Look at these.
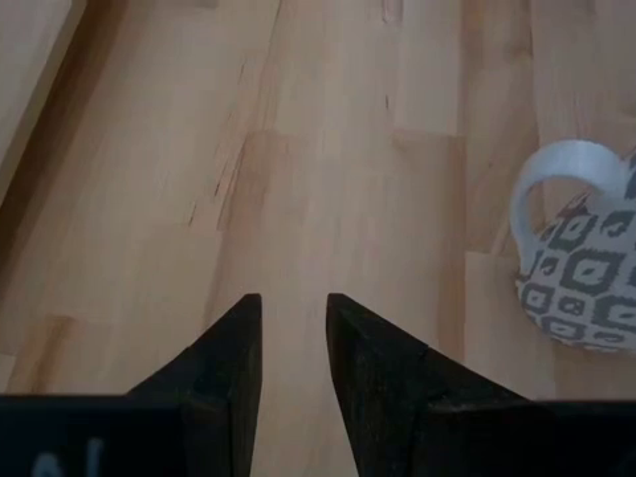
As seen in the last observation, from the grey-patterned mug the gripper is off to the left.
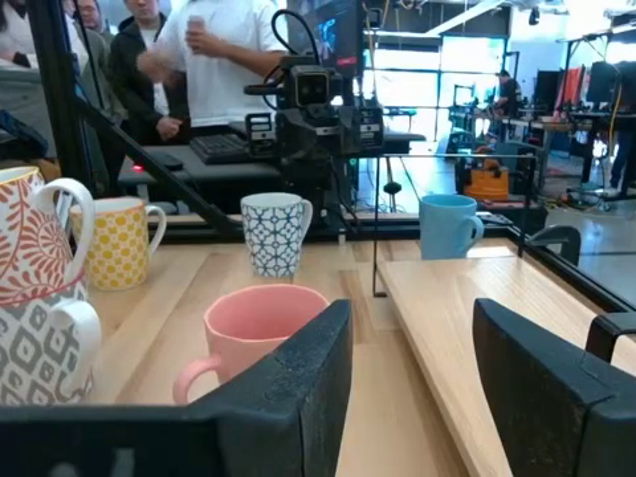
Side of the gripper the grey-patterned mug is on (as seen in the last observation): left
